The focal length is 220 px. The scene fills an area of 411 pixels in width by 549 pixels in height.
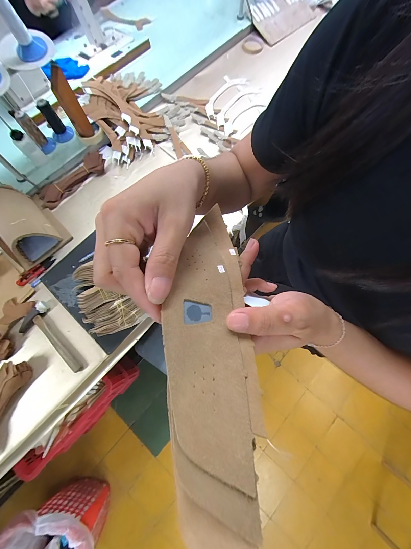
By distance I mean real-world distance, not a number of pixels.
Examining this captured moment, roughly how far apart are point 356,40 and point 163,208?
178 millimetres

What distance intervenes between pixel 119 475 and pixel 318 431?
1065 mm

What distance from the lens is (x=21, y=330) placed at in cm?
59.6

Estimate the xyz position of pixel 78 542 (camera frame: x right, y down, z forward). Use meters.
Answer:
(-0.436, 0.918, 0.758)

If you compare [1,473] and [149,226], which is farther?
[1,473]

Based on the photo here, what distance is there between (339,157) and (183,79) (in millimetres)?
940

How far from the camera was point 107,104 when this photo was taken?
734mm

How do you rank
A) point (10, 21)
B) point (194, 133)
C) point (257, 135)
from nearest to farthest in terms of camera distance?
1. point (257, 135)
2. point (10, 21)
3. point (194, 133)

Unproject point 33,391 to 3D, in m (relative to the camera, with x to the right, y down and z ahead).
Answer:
(-0.448, 0.306, 0.577)

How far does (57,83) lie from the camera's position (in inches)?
22.90

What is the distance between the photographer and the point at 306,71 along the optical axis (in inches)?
7.65

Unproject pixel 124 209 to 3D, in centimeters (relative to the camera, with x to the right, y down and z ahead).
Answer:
(-5.3, -4.2, 14.3)

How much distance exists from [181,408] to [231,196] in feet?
0.82

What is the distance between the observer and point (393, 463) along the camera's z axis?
1.13 m

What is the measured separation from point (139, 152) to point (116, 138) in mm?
81

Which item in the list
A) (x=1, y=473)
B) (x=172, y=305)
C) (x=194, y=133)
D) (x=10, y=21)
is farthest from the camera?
(x=194, y=133)

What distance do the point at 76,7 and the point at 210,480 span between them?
1216mm

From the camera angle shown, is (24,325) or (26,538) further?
(26,538)

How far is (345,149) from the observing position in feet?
0.59

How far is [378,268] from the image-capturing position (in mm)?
200

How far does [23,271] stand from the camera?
0.65 meters

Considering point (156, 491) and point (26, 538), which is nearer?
point (26, 538)

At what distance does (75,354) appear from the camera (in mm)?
588
